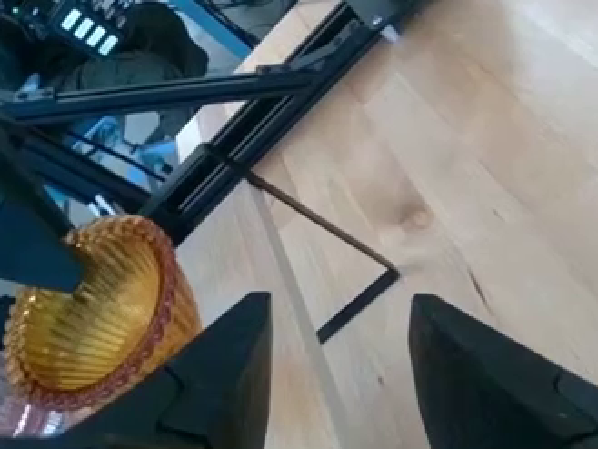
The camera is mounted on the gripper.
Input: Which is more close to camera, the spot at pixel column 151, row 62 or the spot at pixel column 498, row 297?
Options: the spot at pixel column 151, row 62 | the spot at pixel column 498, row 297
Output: the spot at pixel column 498, row 297
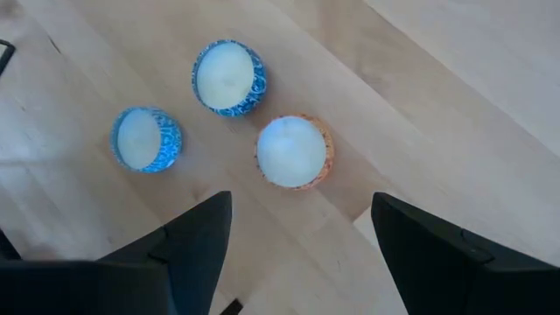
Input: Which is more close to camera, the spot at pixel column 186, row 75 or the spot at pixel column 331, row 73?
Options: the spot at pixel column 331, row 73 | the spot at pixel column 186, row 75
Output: the spot at pixel column 331, row 73
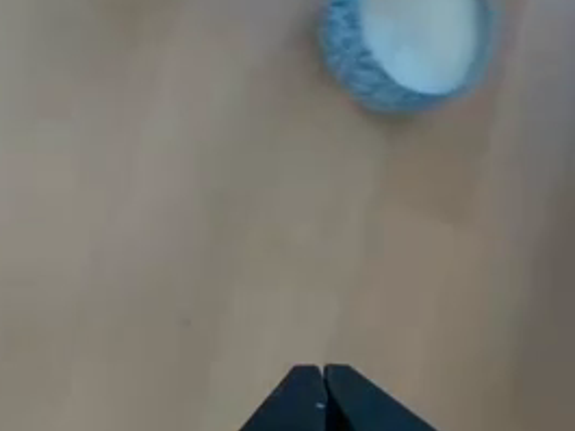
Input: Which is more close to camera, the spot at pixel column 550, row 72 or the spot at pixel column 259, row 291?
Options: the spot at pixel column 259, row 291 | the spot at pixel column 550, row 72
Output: the spot at pixel column 259, row 291
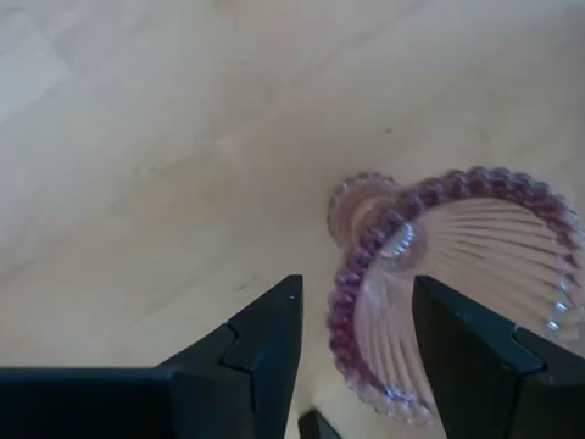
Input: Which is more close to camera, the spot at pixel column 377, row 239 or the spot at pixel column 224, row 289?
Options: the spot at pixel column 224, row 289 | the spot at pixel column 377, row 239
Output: the spot at pixel column 377, row 239
